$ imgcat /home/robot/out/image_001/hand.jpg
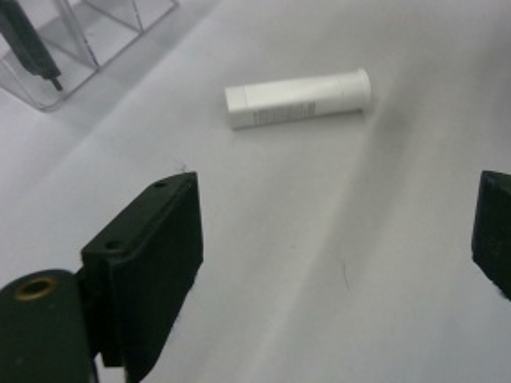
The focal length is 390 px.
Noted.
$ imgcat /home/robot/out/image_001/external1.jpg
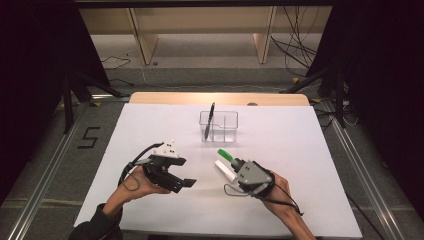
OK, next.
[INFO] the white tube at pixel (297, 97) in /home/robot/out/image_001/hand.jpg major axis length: 0.087 m
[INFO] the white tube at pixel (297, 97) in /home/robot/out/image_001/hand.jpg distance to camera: 0.237 m
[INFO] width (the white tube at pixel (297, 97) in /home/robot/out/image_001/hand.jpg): 0.024 m
